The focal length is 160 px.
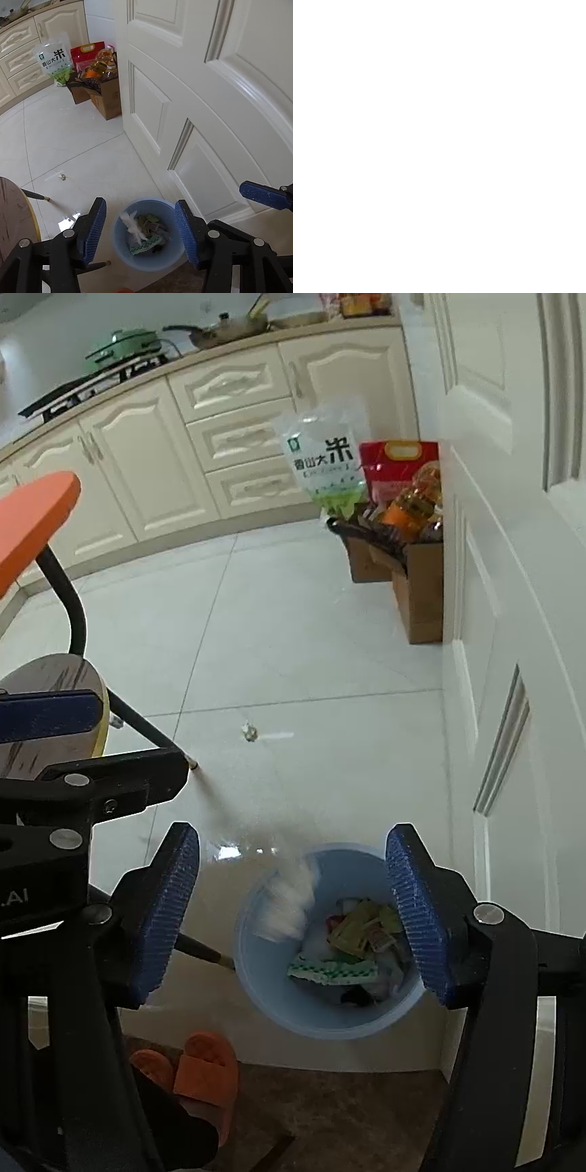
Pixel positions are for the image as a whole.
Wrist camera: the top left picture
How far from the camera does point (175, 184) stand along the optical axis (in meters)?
0.520

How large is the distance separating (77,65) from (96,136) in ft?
1.859

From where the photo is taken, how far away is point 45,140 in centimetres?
99.8

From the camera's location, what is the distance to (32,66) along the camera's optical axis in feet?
3.586

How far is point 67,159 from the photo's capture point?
0.918m

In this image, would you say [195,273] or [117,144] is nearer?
[195,273]

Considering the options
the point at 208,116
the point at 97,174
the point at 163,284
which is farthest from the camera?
the point at 97,174

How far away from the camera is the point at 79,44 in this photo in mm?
1194

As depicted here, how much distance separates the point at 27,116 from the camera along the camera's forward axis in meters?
1.134

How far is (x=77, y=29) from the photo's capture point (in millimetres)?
1055

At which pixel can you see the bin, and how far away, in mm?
(122, 254), 470 mm

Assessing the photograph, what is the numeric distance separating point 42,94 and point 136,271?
1599 mm

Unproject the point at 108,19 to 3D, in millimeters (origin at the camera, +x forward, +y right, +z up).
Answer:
(753, -217, 775)

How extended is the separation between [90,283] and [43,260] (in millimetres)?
794

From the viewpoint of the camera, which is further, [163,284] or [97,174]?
[97,174]

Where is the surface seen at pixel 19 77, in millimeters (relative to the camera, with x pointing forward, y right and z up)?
(1083, -1170, 677)

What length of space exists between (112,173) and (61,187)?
1.020ft

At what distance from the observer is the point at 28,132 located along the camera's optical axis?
104.2cm
